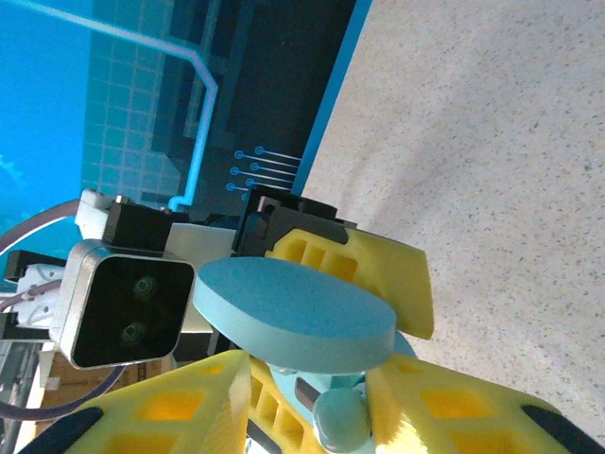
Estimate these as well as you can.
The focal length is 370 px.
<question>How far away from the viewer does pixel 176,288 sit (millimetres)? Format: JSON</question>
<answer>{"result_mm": 146}</answer>
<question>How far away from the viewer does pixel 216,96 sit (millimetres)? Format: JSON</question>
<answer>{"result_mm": 685}</answer>
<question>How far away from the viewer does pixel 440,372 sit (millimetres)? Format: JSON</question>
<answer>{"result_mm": 76}</answer>
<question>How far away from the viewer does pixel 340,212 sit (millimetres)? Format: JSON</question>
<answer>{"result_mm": 624}</answer>
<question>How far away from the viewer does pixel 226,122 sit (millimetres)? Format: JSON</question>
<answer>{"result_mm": 717}</answer>
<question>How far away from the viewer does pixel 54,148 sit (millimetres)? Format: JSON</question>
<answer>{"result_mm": 637}</answer>
